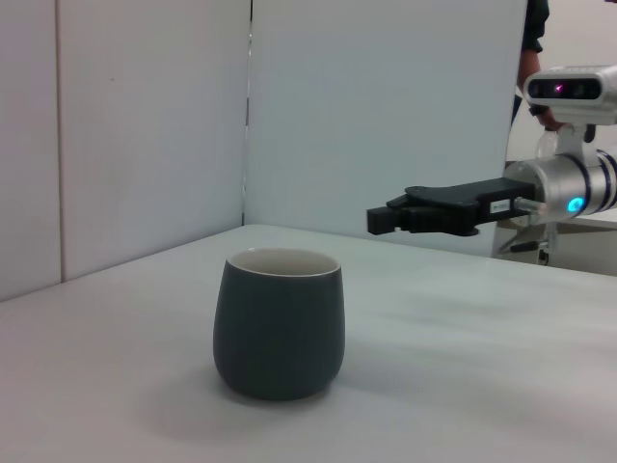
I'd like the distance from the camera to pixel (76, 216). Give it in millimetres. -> 622 millimeters
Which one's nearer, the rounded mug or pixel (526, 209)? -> the rounded mug
